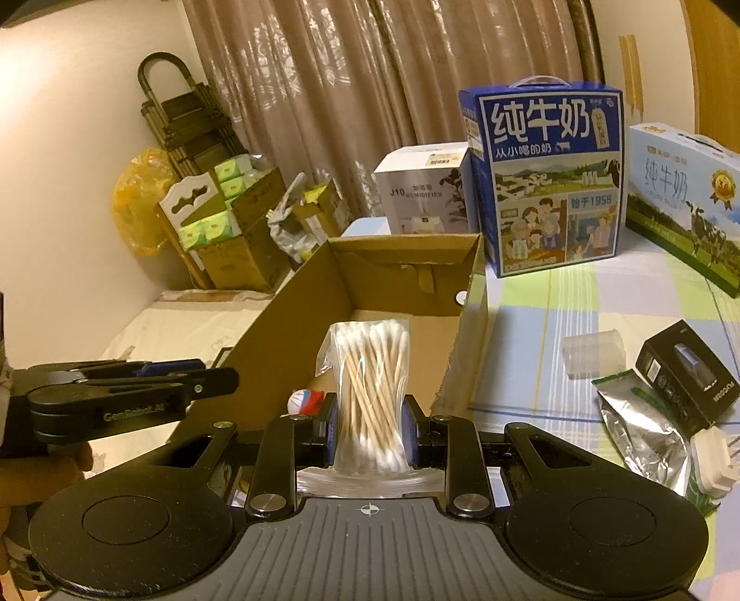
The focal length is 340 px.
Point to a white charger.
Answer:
(715,458)

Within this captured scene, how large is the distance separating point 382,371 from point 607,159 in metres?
0.470

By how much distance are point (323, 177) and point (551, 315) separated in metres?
1.537

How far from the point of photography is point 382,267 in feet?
1.512

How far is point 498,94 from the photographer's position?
333 millimetres

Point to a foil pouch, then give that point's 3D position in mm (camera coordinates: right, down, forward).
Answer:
[648, 439], at (259, 112, 228)

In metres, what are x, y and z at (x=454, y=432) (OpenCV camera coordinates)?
(0.023, 0.030, 0.087)

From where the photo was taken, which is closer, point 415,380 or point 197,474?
point 197,474

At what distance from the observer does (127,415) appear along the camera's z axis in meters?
0.127

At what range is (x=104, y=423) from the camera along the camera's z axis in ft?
0.384

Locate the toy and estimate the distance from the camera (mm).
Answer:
(305, 401), 368 mm

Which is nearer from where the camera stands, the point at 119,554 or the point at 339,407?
the point at 119,554

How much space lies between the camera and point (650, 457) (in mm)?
221

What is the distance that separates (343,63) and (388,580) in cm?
168.4

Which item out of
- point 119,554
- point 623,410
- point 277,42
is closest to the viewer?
point 119,554

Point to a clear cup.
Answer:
[595, 354]

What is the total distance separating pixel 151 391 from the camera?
13.9cm

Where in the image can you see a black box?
(685,370)

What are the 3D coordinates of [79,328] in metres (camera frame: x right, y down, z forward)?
(-1.316, 0.045, 1.157)

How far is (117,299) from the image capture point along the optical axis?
1330 millimetres

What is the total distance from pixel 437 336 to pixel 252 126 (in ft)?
5.804

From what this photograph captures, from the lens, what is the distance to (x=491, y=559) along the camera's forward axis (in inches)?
1.65
